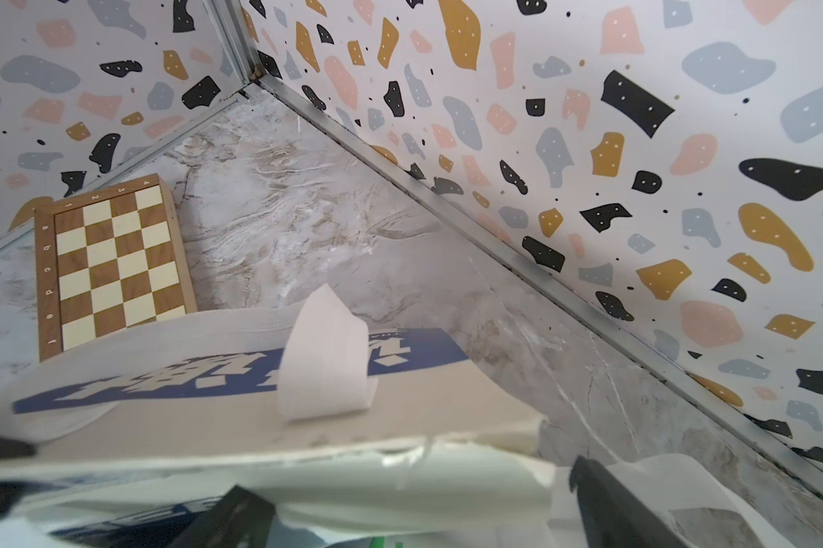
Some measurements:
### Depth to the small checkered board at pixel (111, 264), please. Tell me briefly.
Approximately 34.4 centimeters.

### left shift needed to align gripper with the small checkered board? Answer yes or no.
Yes

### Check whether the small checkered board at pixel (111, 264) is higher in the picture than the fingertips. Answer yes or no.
Yes.

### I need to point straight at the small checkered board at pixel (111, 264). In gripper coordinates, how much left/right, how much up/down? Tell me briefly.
Move the gripper 32.2 centimeters left and 4.9 centimeters down.

